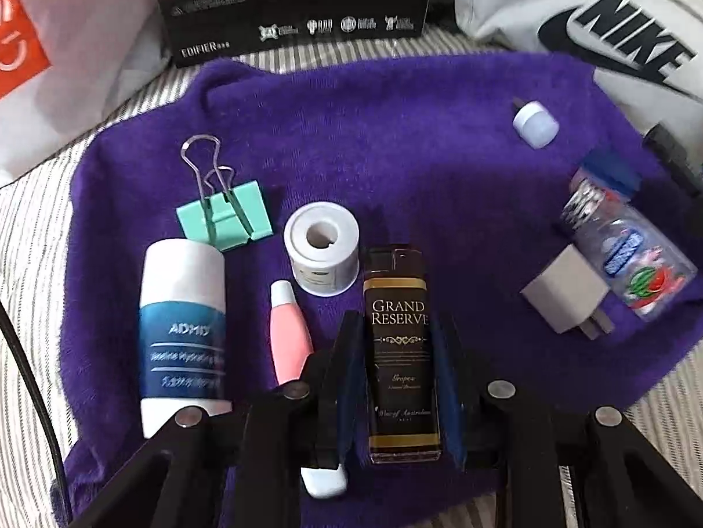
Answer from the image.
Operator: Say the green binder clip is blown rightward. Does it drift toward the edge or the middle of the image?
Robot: the middle
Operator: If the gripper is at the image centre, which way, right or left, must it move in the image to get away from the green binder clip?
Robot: right
